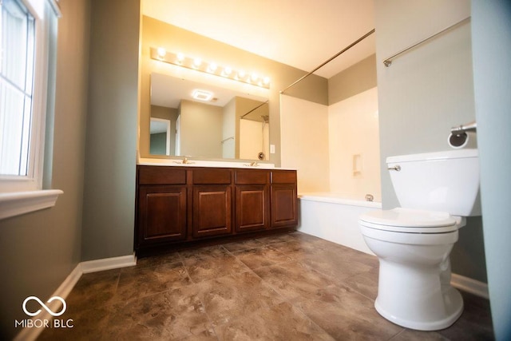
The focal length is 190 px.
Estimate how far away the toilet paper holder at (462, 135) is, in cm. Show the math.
Opposite edges: (449, 132), (476, 132)
Actual span ≈ 15.7 cm
Apparent span = 476 − 449 = 27 px
Distance from the camera = focal length × actual span / apparent span = 190 × 15.7 / 27 = 110.5 cm
